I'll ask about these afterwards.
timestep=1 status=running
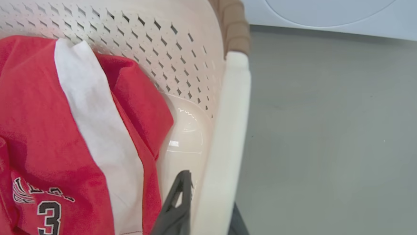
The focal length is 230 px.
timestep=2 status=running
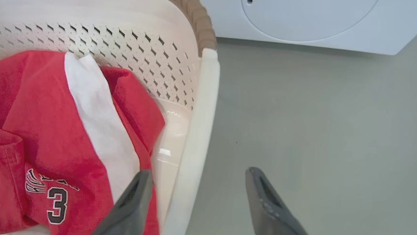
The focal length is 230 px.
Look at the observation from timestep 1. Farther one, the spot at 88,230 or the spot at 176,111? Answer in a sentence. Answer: Seen from the camera, of the spot at 88,230 and the spot at 176,111 the further one is the spot at 176,111.
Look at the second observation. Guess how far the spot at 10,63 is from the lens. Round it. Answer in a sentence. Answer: The range from the camera to the spot at 10,63 is 0.19 m.
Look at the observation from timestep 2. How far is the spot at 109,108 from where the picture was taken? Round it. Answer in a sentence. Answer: The spot at 109,108 lies at roughly 0.19 m from the camera.
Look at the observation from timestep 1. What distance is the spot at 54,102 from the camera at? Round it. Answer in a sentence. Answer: The estimated depth of the spot at 54,102 from the camera is 0.15 m.
